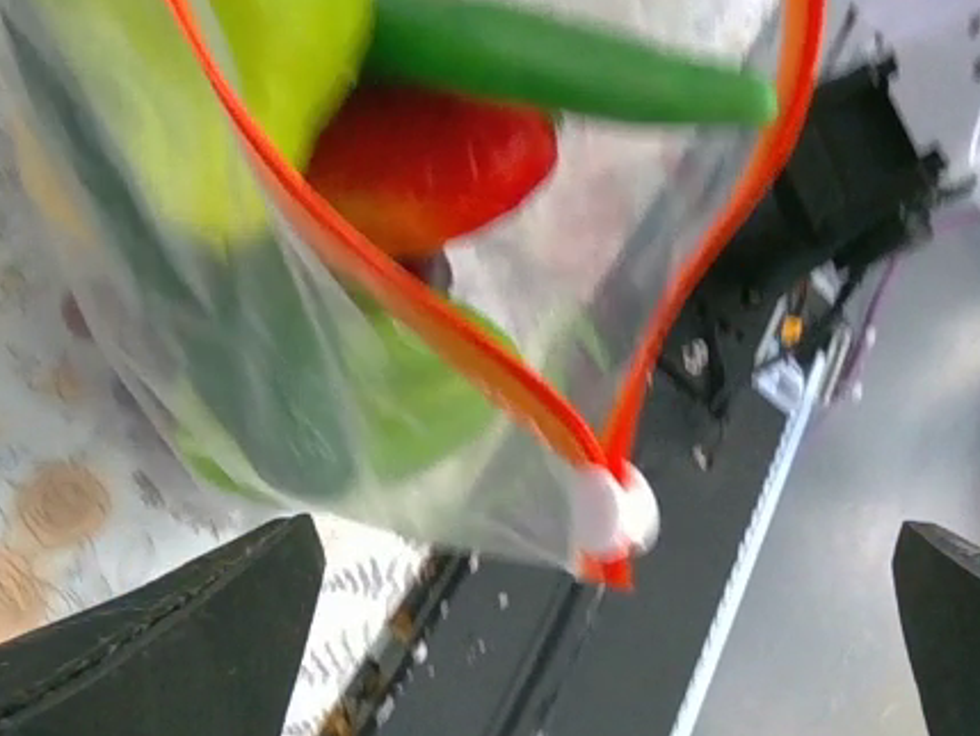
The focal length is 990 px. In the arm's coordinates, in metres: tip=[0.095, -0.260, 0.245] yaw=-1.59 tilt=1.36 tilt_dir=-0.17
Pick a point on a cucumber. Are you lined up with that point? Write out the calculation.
Cucumber: pixel (474, 44)
Spot straight below the gripper: (205, 723)
Gap right in the image ≈ -0.010 m, ignoring height (the point only appears right of the landing spot because of the viewpoint)
Gap up in the image ≈ 0.129 m
Image right, in the arm's axes = (cos(yaw), sin(yaw)) = (cos(-1.59), sin(-1.59)) = (-0.019, -1.000)
Image up, in the arm's axes = (-sin(yaw), cos(yaw)) = (1.000, -0.019)
Move = gap right * image right + gap up * image up = -0.010 * (-0.019, -1.000) + 0.129 * (1.000, -0.019) = (0.129, 0.008) m
Target = tip + move = (0.095, -0.260) + (0.129, 0.008) = (0.224, -0.252) m
Length of the move = sqrt(0.129^2 + 0.008^2) = 0.129 m
Lined up (within 0.02 m)? 0.129 >= 0.02, so no
